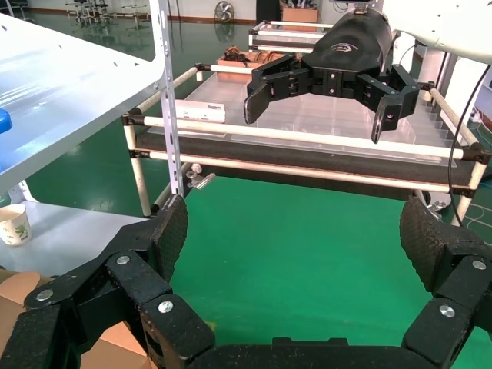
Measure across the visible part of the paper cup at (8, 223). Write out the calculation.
True size ≈ 9.4 cm
Opposite edges: (4, 207), (14, 245)
Apparent size = sqrt((14 - 4)^2 + (245 - 207)^2) = 39 px
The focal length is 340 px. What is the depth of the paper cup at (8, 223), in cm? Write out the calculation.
Distance from the camera = focal length * true size / apparent size = 340 * 9.4 / 39 = 81.9 cm
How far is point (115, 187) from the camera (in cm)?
213.3
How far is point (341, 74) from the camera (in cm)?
29.0
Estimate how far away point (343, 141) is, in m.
0.94
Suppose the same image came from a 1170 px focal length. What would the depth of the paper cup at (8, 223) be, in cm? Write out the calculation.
Distance from the camera = focal length * true size / apparent size = 1170 * 9.4 / 39 = 282.0 cm
